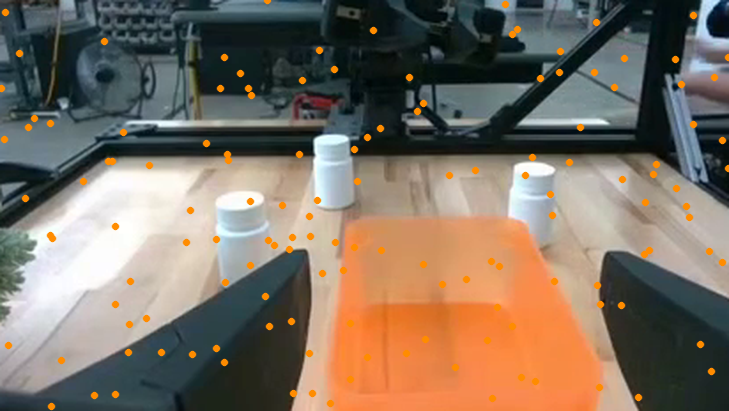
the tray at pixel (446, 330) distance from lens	403mm
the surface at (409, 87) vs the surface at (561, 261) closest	the surface at (561, 261)
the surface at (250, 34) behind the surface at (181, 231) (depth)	477mm
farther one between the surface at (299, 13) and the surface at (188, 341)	the surface at (299, 13)
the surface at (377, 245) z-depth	427mm
